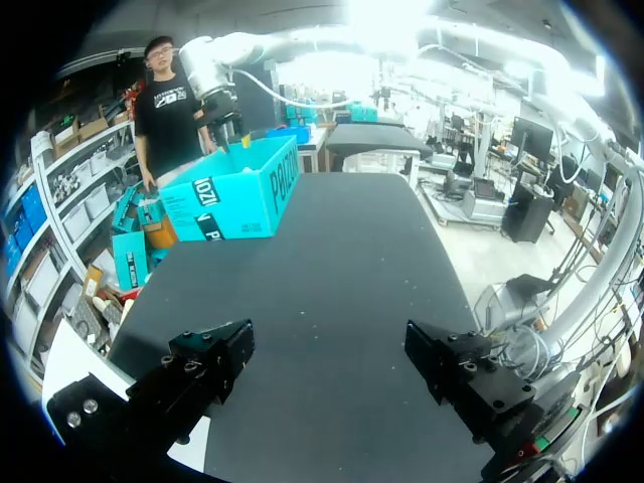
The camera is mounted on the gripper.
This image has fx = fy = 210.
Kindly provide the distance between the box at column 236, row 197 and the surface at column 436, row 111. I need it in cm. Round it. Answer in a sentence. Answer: The surface at column 436, row 111 lies at a distance from the box at column 236, row 197 of about 402 cm.
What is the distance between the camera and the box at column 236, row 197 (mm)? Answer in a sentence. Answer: From the viewpoint of this photo, the box at column 236, row 197 is 390 mm away.
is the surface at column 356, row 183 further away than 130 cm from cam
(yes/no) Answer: no
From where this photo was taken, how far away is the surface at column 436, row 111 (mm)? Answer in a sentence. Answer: From where the picture was taken, the surface at column 436, row 111 is about 2864 mm away.
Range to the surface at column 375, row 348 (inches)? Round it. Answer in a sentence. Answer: The estimated depth of the surface at column 375, row 348 from the camera is 10 in.
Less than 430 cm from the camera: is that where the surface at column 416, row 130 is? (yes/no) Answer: yes
